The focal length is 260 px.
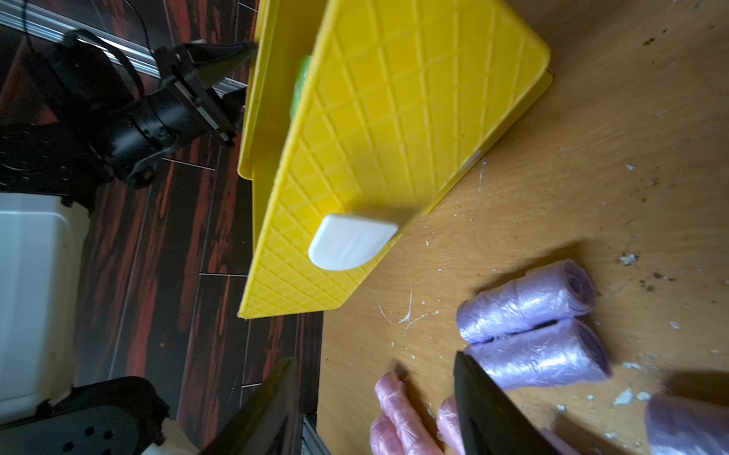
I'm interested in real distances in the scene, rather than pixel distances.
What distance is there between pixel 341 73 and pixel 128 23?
683 mm

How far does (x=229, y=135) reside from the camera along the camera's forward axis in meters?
0.334

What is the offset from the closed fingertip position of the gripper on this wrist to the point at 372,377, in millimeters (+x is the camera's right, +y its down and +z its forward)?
(4, 171, 304)

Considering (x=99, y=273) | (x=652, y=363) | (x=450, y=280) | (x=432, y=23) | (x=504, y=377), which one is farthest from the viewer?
(x=99, y=273)

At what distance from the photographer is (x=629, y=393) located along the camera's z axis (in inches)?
6.24

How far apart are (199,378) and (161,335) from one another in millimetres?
115

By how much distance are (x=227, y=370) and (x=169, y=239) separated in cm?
29.5

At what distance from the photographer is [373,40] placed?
0.065 meters

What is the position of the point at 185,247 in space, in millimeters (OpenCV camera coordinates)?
(-398, 44, 550)

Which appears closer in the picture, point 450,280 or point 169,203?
point 450,280

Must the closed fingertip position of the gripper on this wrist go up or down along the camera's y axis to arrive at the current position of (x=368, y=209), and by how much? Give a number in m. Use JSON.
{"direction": "up", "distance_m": 0.057}

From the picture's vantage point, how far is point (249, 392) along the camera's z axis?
57.7 cm

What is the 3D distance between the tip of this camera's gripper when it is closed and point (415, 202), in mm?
67

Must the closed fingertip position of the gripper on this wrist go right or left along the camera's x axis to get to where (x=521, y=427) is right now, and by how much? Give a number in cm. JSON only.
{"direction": "right", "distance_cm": 3.7}

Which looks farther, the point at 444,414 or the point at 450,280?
the point at 450,280

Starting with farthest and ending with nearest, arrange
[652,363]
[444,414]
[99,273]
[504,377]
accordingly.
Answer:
[99,273] > [444,414] > [504,377] > [652,363]

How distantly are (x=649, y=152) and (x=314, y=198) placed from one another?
8.47 inches

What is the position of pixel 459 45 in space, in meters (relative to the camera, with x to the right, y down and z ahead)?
(0.026, -0.048, 0.072)

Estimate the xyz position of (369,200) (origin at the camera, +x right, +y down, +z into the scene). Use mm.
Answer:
(0, -10, 108)

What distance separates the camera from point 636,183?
0.549 ft

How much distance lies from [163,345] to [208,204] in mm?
283

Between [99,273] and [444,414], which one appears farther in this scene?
[99,273]

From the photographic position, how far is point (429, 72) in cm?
7.5

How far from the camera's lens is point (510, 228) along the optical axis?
0.237 m

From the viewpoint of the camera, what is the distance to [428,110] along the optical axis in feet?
0.277

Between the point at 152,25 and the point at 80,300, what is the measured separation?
1.632 feet

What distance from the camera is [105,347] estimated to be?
477 millimetres
